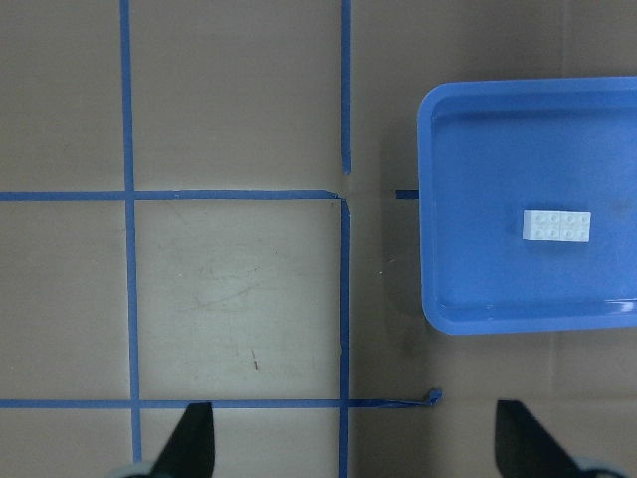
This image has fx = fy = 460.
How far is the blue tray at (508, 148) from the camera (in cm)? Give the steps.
True size ≈ 26.4 cm
Opposite edges: (526, 80), (533, 329)
Apparent size = sqrt((533 - 526)^2 + (329 - 80)^2) = 249 px
Depth = focal length * true size / apparent size = 460 * 26.4 / 249 = 48.8 cm
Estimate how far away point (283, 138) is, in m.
0.515
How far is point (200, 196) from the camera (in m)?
0.519
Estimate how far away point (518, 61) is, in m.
0.509
